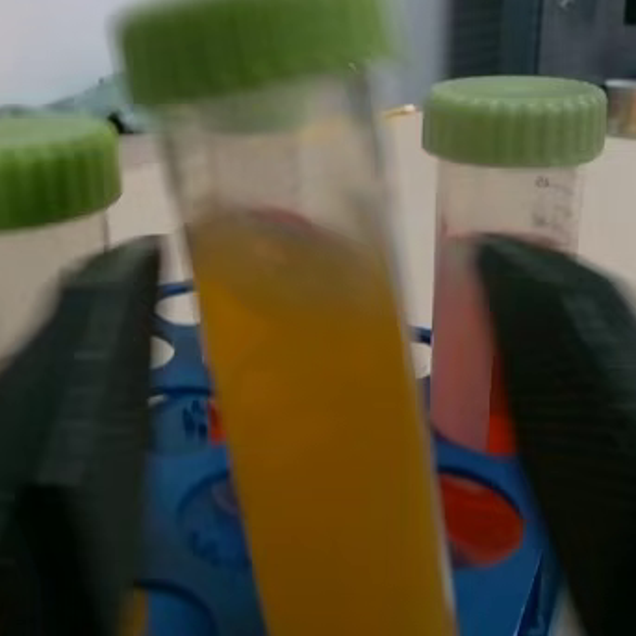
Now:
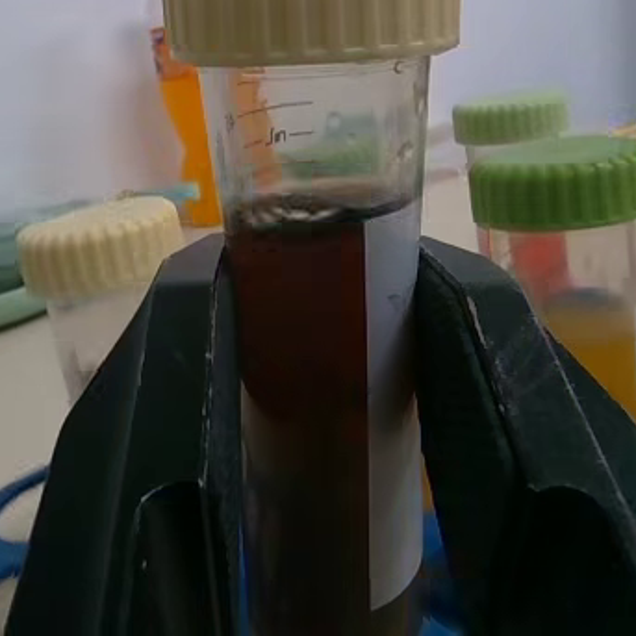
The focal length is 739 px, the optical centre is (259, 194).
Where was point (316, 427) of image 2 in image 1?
moved
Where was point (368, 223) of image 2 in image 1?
moved
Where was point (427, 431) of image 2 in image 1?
on the gripper
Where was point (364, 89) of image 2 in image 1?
moved
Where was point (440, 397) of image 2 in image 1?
on the gripper
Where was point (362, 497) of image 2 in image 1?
moved
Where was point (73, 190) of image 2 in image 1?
out of view
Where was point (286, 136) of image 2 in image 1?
moved
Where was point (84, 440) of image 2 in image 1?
on the gripper
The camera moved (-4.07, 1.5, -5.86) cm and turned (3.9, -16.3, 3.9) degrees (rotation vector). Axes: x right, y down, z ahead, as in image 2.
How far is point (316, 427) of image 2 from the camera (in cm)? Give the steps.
Same point in image 1: it moved, so can't triangulate
Depth ≈ 8.5 cm
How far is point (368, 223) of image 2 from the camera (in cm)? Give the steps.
Same point in image 1: it moved, so can't triangulate
Depth ≈ 8.0 cm
